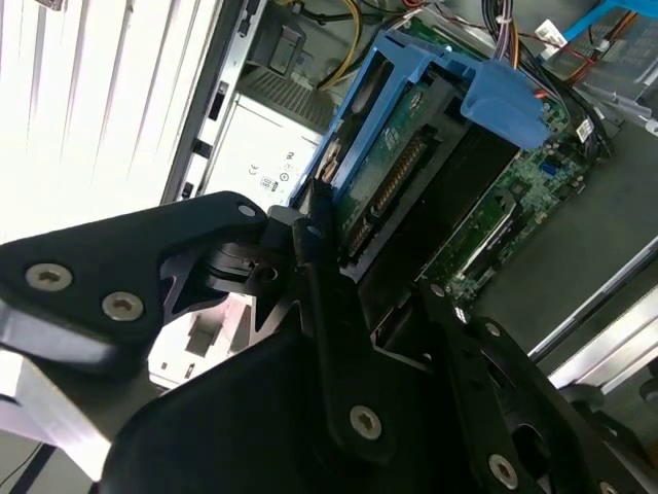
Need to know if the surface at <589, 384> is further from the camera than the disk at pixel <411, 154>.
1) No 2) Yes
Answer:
2
